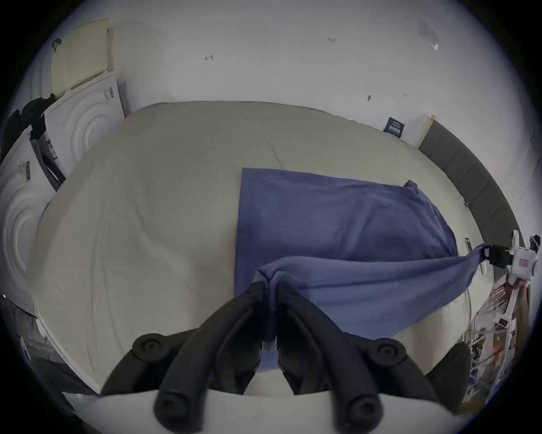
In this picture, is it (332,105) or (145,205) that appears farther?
(332,105)

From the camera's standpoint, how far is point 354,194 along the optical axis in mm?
312

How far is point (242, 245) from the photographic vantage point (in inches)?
8.78

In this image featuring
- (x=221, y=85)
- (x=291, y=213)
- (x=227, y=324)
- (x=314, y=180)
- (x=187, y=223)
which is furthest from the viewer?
(x=221, y=85)

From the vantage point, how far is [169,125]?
0.446m

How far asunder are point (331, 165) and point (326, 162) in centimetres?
1.5

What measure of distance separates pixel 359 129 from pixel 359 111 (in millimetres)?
267

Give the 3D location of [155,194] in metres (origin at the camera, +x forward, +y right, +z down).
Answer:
(0.254, -0.222, -0.044)

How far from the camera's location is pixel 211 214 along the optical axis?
0.806ft

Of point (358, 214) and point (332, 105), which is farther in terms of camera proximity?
point (332, 105)

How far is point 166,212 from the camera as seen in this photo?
0.236 m

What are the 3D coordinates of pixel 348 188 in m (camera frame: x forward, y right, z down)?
(0.323, 0.169, -0.064)

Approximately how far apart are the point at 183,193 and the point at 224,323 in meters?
0.260

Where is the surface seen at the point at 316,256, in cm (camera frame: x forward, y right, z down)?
(22.7, 6.7, 5.7)

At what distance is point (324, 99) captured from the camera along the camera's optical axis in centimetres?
75.1

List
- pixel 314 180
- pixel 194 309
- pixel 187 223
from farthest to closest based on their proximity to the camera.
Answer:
pixel 314 180 → pixel 187 223 → pixel 194 309

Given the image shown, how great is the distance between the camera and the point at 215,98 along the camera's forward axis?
0.732 metres

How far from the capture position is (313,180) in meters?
0.325

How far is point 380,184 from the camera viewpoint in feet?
1.145

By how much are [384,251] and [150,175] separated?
49.7 centimetres

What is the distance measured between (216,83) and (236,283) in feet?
3.301

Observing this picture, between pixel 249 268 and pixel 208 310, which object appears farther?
pixel 249 268

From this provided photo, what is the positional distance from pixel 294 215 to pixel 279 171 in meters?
0.109
